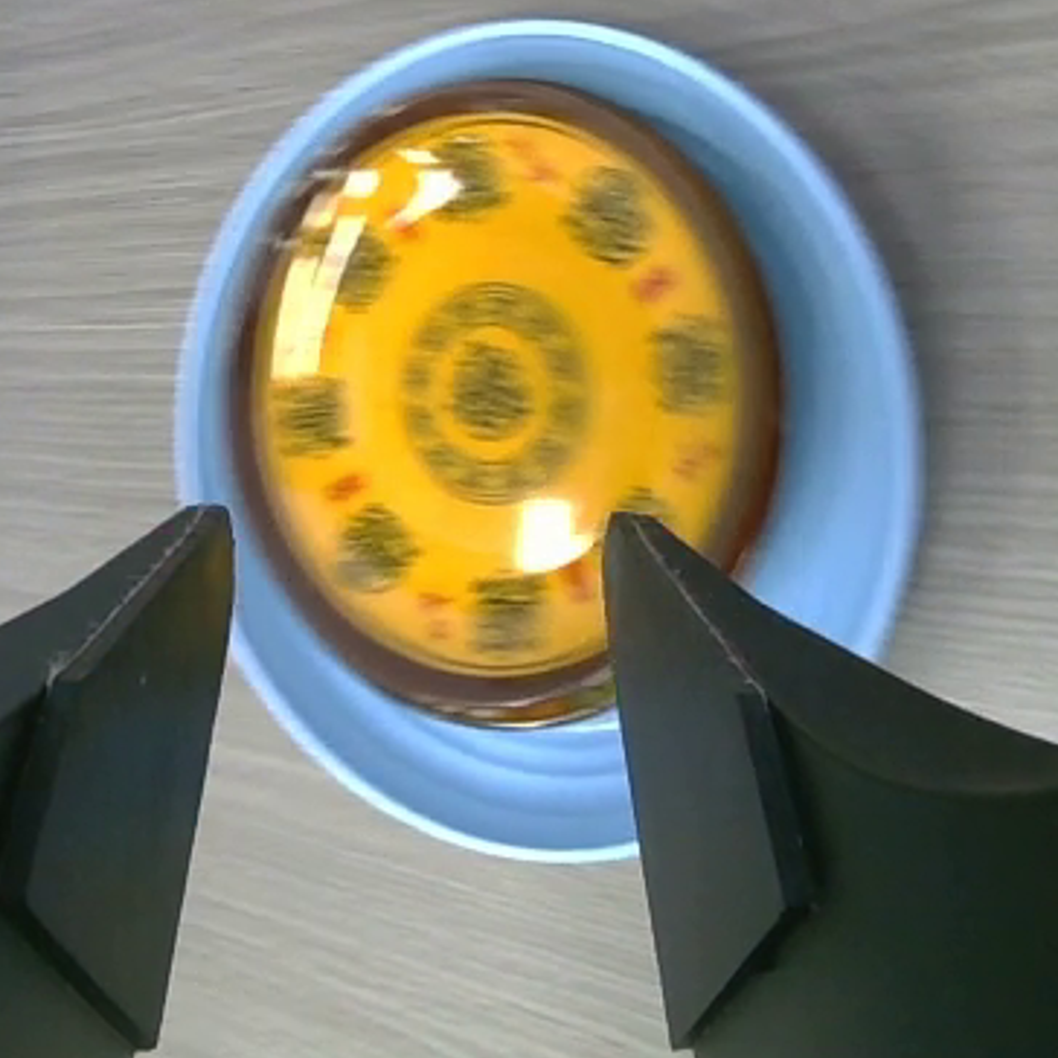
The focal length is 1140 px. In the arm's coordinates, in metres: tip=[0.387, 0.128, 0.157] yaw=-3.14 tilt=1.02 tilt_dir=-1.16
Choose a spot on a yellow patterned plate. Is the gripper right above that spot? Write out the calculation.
Yellow patterned plate: at (510, 329)
Spot straight below the gripper: (714, 490)
Gap right in the image ≈ -0.053 m
Gap up in the image ≈ 0.037 m
Image right, in the arm's axes = (cos(yaw), sin(yaw)) = (cos(-3.14), sin(-3.14)) = (-1.000, -0.002)
Image up, in the arm's axes = (-sin(yaw), cos(yaw)) = (0.002, -1.000)
Move = gap right * image right + gap up * image up = -0.053 * (-1.000, -0.002) + 0.037 * (0.002, -1.000) = (0.053, -0.037) m
Target = tip + move = (0.387, 0.128) + (0.053, -0.037) = (0.440, 0.091) m
Length of the move = sqrt(0.053^2 + (-0.037)^2) = 0.065 m
Lined up (within 0.02 m)? 0.065 >= 0.02, so no
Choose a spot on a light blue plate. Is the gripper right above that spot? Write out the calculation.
Light blue plate: at (530, 794)
Spot straight below the gripper: (714, 490)
Gap right in the image ≈ -0.051 m
Gap up in the image ≈ -0.078 m
Image right, in the arm's axes = (cos(yaw), sin(yaw)) = (cos(-3.14), sin(-3.14)) = (-1.000, -0.002)
Image up, in the arm's axes = (-sin(yaw), cos(yaw)) = (0.002, -1.000)
Move = gap right * image right + gap up * image up = -0.051 * (-1.000, -0.002) + (-0.078) * (0.002, -1.000) = (0.051, 0.078) m
Target = tip + move = (0.387, 0.128) + (0.051, 0.078) = (0.438, 0.206) m
Length of the move = sqrt(0.051^2 + 0.078^2) = 0.093 m
Lined up (within 0.02 m)? 0.093 >= 0.02, so no
